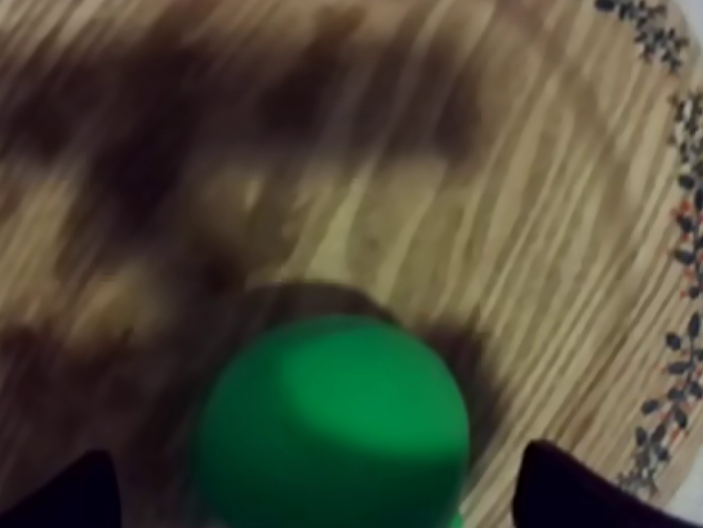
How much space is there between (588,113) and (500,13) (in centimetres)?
4.2

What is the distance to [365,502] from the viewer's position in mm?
133

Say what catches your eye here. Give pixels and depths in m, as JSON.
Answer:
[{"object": "pear", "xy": [334, 431], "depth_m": 0.133}]

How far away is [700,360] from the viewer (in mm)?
188

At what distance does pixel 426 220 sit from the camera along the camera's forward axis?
17.5 centimetres

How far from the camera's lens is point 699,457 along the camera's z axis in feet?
0.63

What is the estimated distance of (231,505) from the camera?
138 millimetres

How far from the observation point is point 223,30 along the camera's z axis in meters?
0.16

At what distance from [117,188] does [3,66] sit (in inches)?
2.20

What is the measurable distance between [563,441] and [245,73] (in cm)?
15.4

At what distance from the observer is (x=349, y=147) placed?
171mm

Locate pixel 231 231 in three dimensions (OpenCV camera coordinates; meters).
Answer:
(-0.035, -0.009, 0.170)

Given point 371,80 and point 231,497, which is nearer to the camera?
point 231,497

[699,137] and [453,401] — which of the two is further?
[699,137]

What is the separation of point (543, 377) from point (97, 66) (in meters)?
0.17

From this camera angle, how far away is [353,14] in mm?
169

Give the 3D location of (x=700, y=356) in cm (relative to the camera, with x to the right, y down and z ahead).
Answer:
(12.8, 3.2, 18.8)

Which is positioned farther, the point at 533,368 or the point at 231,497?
the point at 533,368
